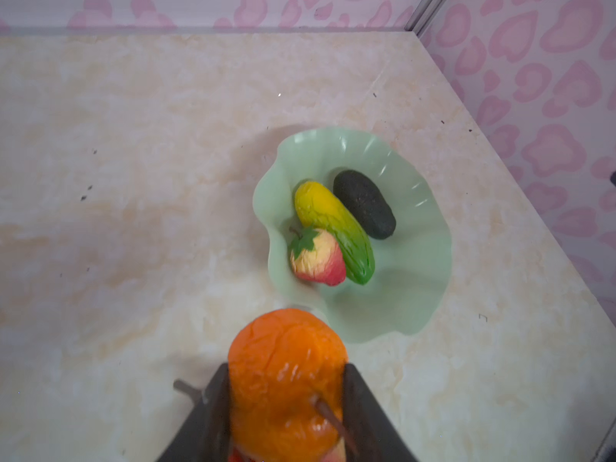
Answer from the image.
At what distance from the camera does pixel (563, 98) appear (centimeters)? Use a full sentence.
Pixel (563, 98) has a depth from the camera of 49.0 centimeters.
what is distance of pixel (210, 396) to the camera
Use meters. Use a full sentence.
Seen from the camera, pixel (210, 396) lies at a depth of 0.074 meters.
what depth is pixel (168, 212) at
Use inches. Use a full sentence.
The distance from the camera to pixel (168, 212) is 10.4 inches.
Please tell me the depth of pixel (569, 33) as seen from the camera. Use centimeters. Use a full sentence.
From the lens, pixel (569, 33) is about 46.2 centimeters away.
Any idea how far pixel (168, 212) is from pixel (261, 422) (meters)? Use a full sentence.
The distance of pixel (168, 212) from pixel (261, 422) is about 0.242 meters.
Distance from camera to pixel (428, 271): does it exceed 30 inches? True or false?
False.
